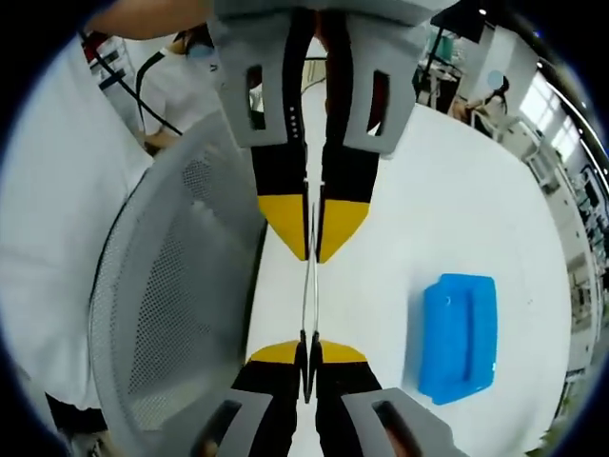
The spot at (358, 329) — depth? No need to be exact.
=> Somewhere near 23 centimetres.
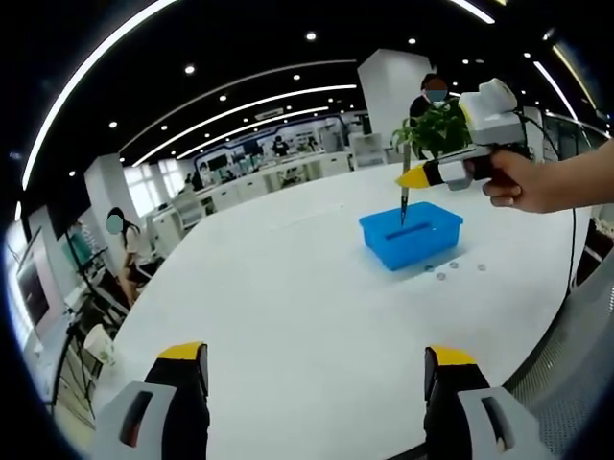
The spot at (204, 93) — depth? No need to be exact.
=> Somewhere near 236 centimetres.
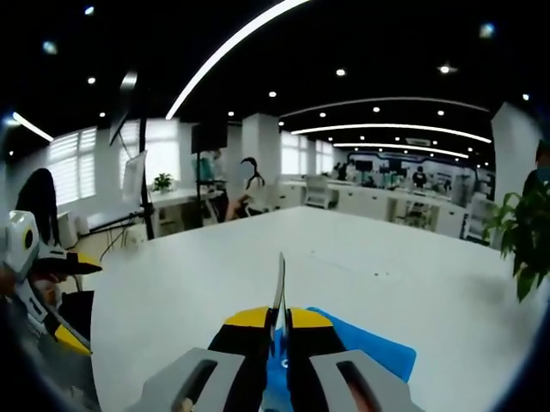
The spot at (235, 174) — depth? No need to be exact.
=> Somewhere near 478 centimetres.
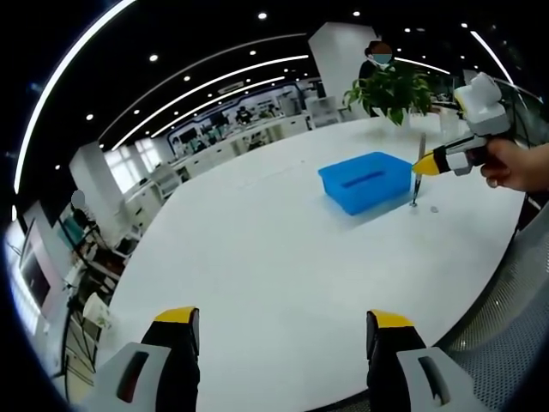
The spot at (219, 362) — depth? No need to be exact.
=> Somewhere near 16 centimetres.
